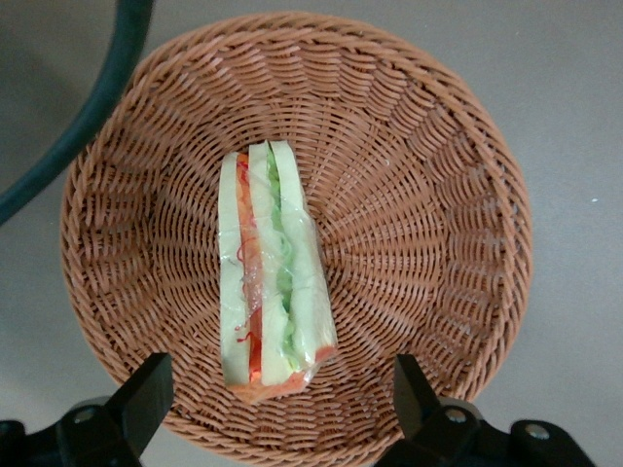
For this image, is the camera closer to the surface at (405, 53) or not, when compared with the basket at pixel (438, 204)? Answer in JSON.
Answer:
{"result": true}
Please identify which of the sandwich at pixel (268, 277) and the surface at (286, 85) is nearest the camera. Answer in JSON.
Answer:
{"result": "sandwich at pixel (268, 277)"}
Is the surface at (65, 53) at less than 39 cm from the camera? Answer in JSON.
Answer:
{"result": true}
